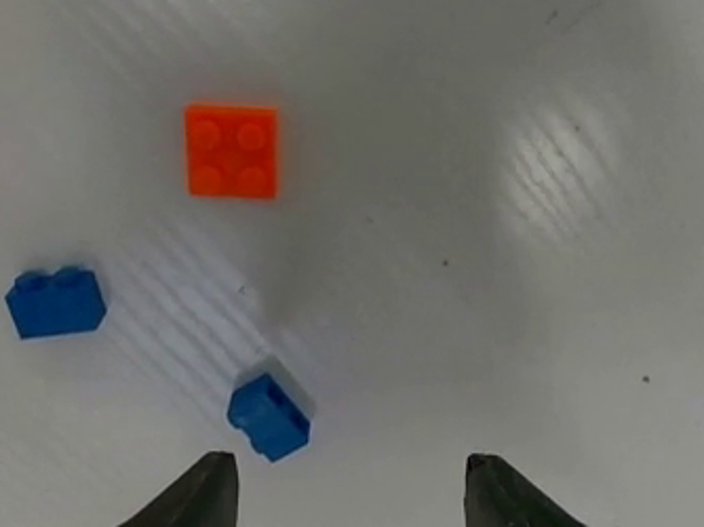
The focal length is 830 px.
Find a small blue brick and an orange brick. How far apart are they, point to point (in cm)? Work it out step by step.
Small blue brick: at (64, 302), depth ~ 15.9 cm
Orange brick: at (232, 140), depth ~ 14.6 cm
Difference across the image ~ 4.4 cm
Depth difference = 15.9 - 14.6 = 1.3 cm
Straight-line distance = sqrt(difference across the image**2 + depth difference**2) = sqrt(4.4**2 + 1.3**2) = 4.6 cm
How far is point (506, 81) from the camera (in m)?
0.142
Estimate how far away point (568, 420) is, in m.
0.178
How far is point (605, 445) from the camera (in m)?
0.181
